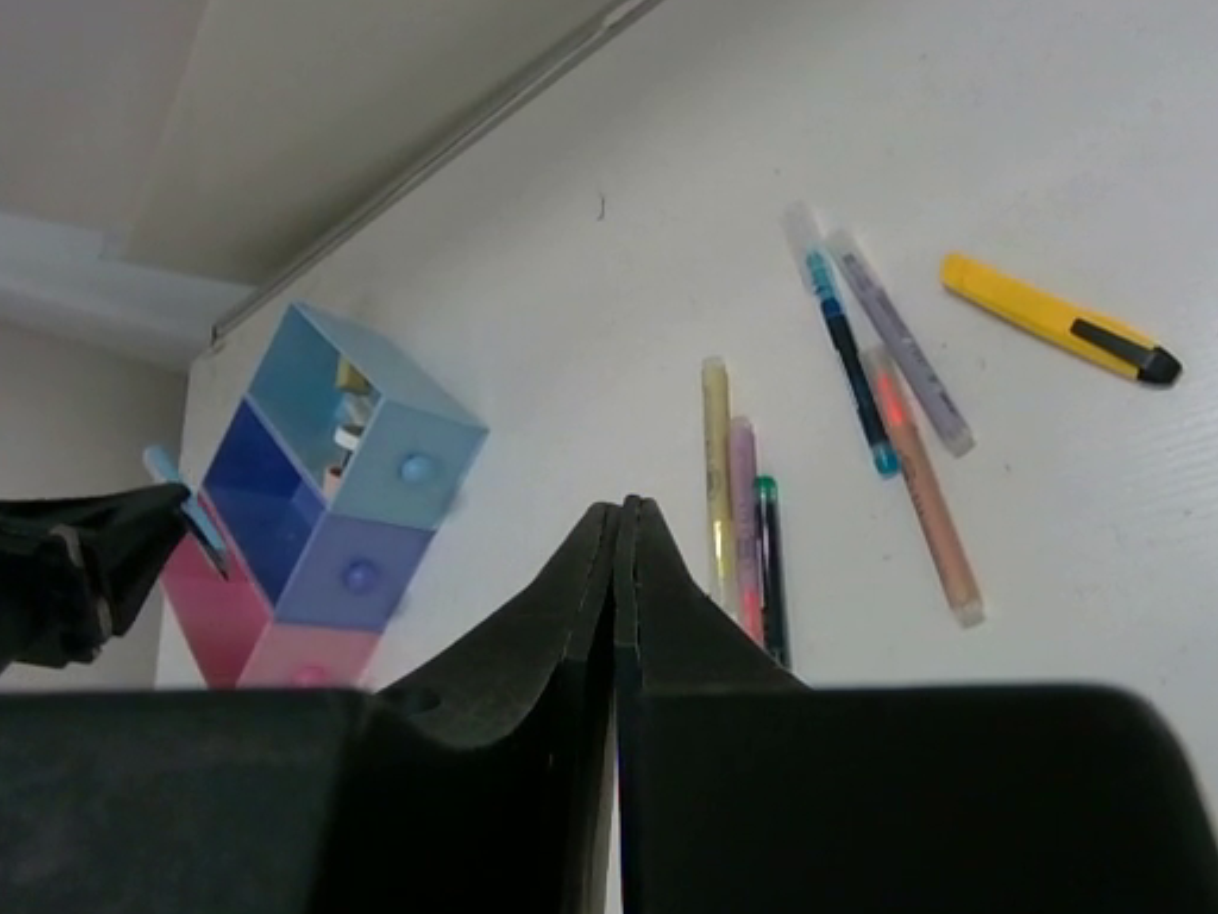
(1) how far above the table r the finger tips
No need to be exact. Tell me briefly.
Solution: The tips are 239 millimeters up.
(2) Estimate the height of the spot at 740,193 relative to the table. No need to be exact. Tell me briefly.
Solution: Its height is 0 millimeters.
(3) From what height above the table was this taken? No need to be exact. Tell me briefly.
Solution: It's 348 millimeters up.
